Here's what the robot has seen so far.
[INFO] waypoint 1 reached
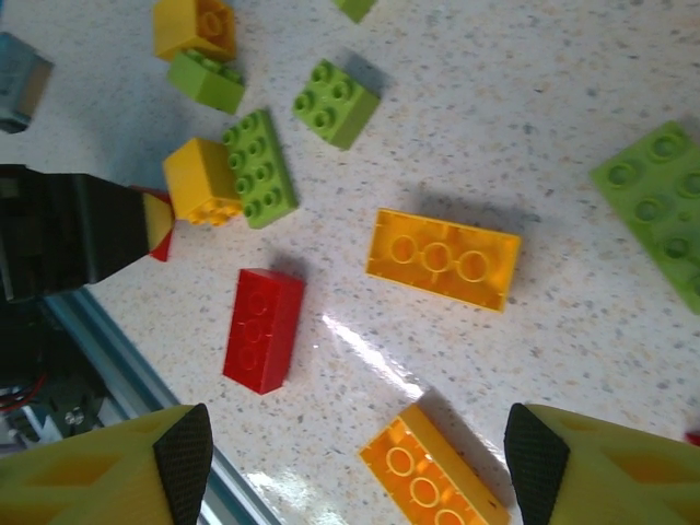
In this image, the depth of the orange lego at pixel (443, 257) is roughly 18 centimetres.
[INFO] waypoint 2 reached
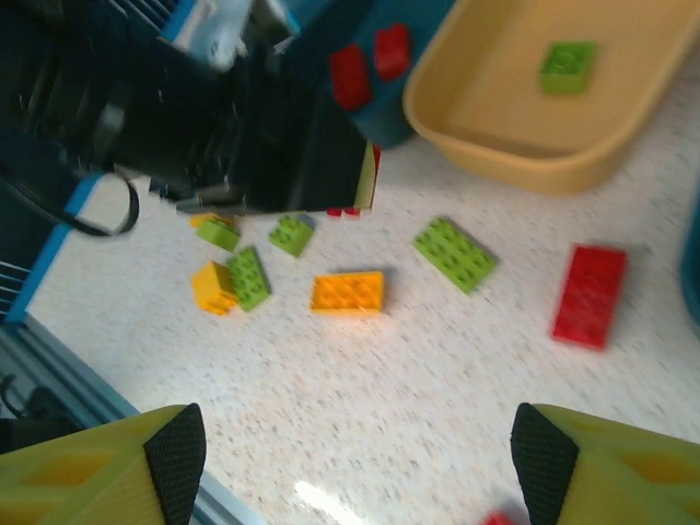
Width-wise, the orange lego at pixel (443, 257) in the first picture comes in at 3 centimetres.
